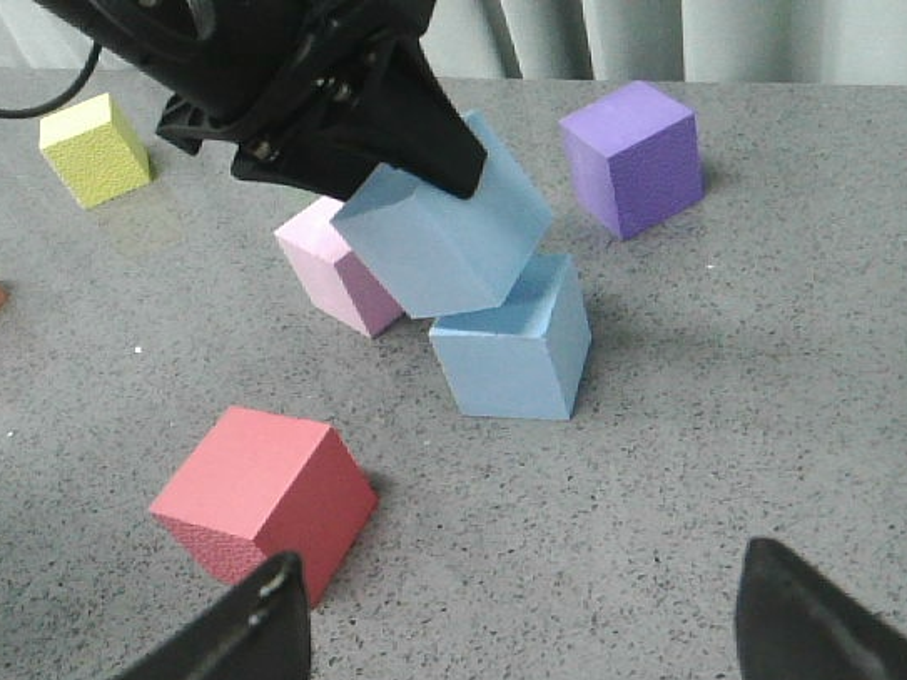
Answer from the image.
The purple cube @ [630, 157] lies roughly 39.2 centimeters from the fingertips.
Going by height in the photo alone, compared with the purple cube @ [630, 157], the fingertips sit lower.
